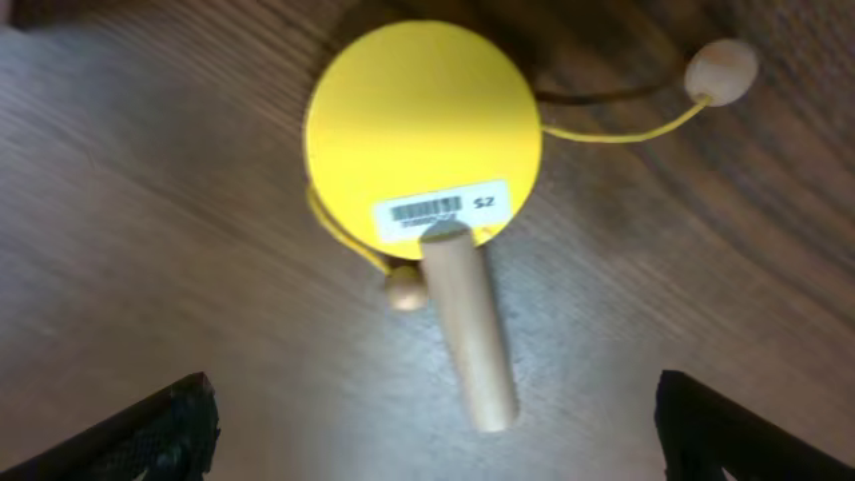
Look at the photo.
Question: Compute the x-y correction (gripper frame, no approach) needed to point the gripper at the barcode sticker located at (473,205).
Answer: 1.1 centimeters right, then 3.7 centimeters up

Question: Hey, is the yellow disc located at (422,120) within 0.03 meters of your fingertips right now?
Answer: No

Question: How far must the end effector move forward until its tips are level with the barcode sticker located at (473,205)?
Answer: About 2.1 centimeters

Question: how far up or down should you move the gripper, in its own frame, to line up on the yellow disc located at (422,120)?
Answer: 5.6 centimeters up

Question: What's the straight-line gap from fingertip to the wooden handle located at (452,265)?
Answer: About 3.0 centimeters

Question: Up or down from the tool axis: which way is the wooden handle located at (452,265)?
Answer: Up

